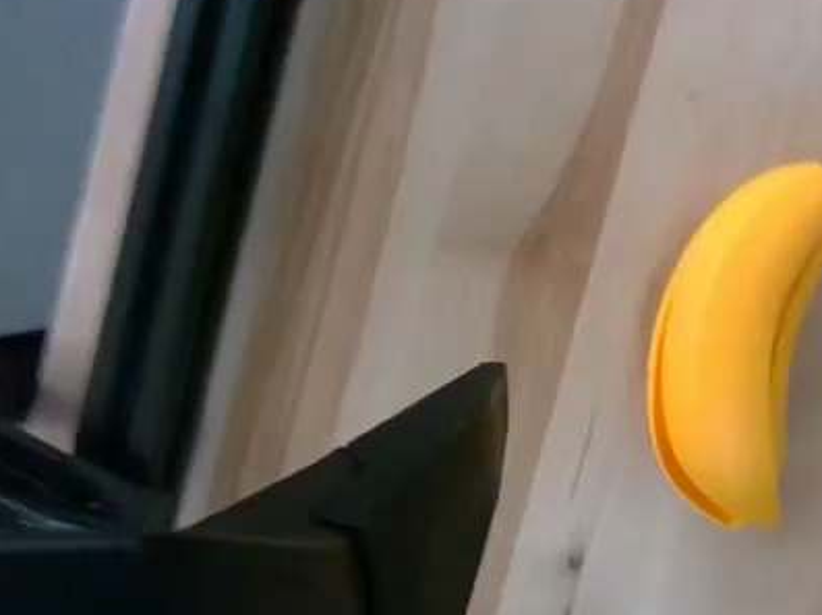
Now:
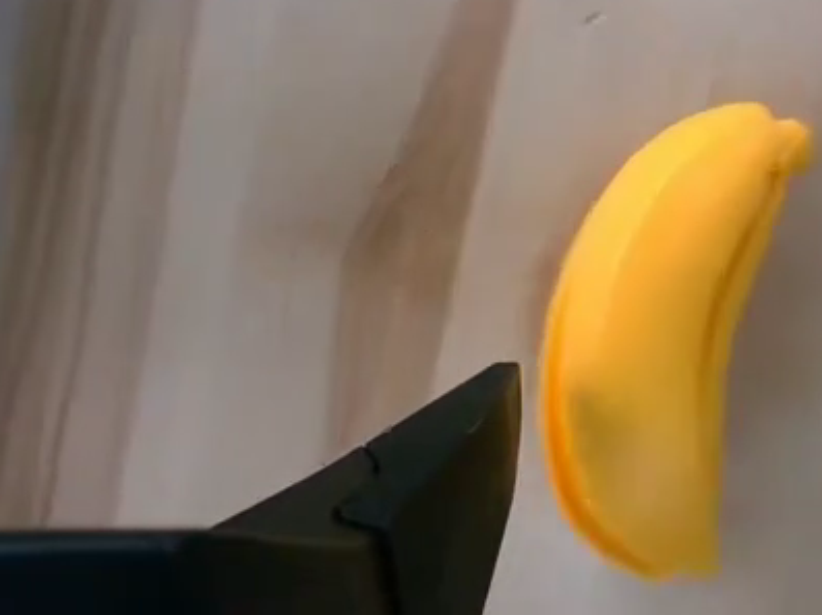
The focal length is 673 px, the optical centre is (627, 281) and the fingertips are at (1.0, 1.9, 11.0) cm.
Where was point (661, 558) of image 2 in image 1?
[736, 511]
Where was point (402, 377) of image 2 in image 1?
[546, 351]
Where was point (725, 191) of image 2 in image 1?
[793, 228]
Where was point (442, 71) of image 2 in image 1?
[585, 131]
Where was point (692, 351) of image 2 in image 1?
[764, 348]
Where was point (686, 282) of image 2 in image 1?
[761, 295]
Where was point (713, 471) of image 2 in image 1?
[778, 443]
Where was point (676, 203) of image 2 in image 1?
[754, 237]
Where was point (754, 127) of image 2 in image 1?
[816, 182]
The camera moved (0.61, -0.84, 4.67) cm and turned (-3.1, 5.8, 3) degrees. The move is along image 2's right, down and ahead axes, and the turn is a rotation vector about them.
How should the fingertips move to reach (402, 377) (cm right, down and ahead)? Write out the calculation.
Same point in image 1: (546, 351)
Lens distortion: small
With the camera's turn undone = (546, 351) rotated by (3.1, -5.8, -3) degrees = (479, 321)
Parallax in x = 479 − 402 = 77 px
Pixels from centre = 479 − 627 = -148 px
Depth = (focal length × move right − pixels from centre × move ahead) / parallax = (673 × 0.61 − (-148) × 4.67) / 77 = (410.53 − (-691.16)) / 77 = 1101.69 / 77 = 14.3 cm
Right of the camera = (x − centre x) × depth / focal length = (402 − 627) × 14.3 / 673 = -4.8 cm
Down from the camera = (y − centre y) × depth / focal length = (377 − 281) × 14.3 / 673 = 2.0 cm
From the fingertips = (right, down, depth) − fingertips = (-4.8, 2.0, 14.3) − (1.0, 1.9, 11.0) = (-5.8, 0.1, 3.3) cm
Between the fingers? no
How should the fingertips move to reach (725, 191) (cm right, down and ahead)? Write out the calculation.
Same point in image 1: (793, 228)
Lens distortion: small
With the camera's turn undone = (793, 228) rotated by (3.1, -5.8, -3) degrees = (719, 186)
Parallax in x = 719 − 725 = -6 px, too small to triangulate
Estimated depth ≈ 12.0 cm
Right of the camera = (x − centre x) × depth / focal length = (725 − 627) × 12.0 / 673 = 1.7 cm
Down from the camera = (y − centre y) × depth / focal length = (191 − 281) × 12.0 / 673 = -1.6 cm
From the fingertips = (right, down, depth) − fingertips = (1.7, -1.6, 12.0) − (1.0, 1.9, 11.0) = (0.7, -3.5, 1.0) cm
Between the fingers? no
